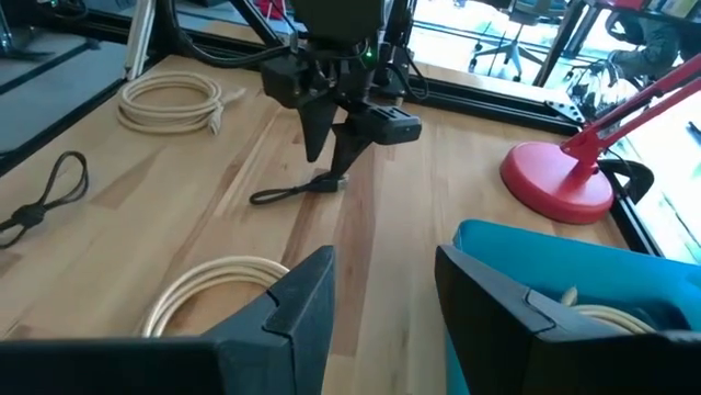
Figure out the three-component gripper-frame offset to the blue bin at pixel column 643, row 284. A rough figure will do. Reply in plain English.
The end effector reaches the blue bin with its fingertips after moving 280mm right, 153mm down and 209mm forward.

